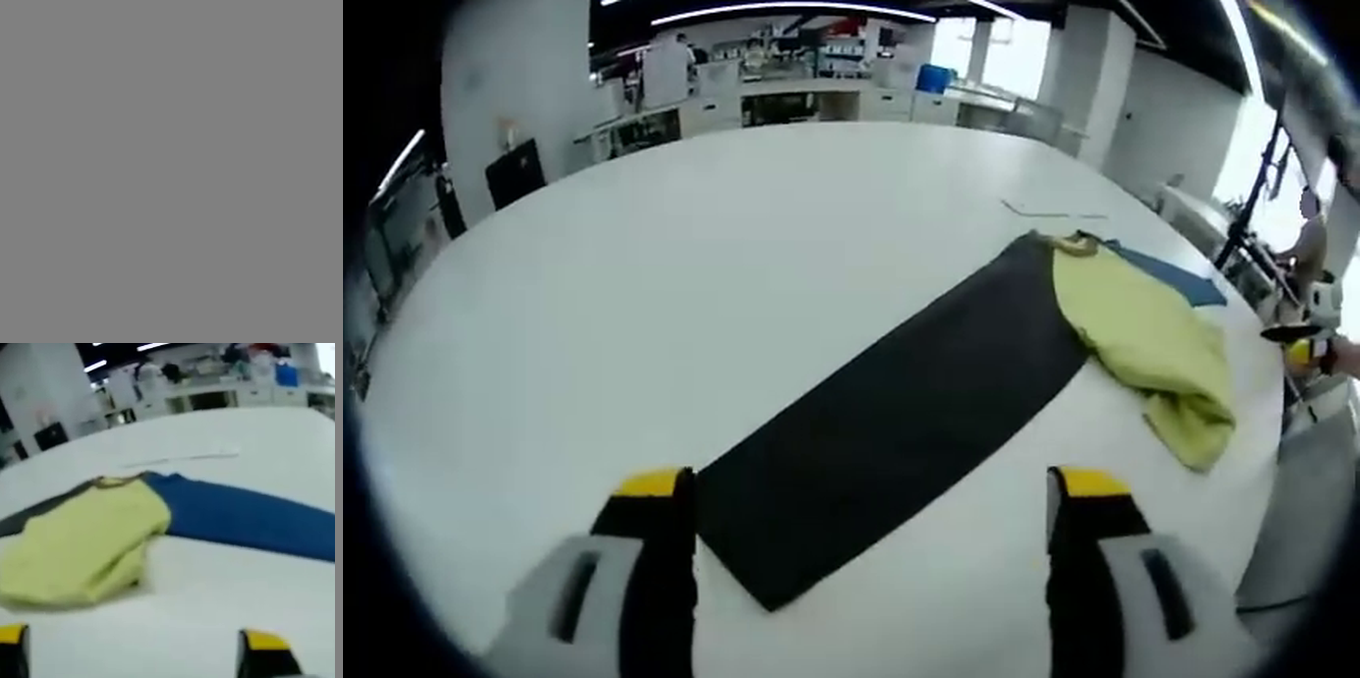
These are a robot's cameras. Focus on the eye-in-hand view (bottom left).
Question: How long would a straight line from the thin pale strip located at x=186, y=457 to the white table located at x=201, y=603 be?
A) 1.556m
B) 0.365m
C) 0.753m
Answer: B)

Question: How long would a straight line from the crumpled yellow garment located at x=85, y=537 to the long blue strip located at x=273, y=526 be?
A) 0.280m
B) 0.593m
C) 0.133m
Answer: A)

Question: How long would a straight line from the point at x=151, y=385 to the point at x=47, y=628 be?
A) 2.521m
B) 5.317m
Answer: A)

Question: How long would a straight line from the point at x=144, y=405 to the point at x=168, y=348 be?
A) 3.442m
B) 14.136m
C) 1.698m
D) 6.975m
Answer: A)

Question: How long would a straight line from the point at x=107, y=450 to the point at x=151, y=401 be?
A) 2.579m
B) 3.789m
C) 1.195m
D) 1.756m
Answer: D)

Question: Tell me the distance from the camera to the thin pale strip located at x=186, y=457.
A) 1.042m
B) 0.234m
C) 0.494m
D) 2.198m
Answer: C)

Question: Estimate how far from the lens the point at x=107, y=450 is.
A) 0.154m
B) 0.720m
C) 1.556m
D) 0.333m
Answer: B)

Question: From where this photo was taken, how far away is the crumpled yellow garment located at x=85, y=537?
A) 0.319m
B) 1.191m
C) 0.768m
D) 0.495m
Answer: A)

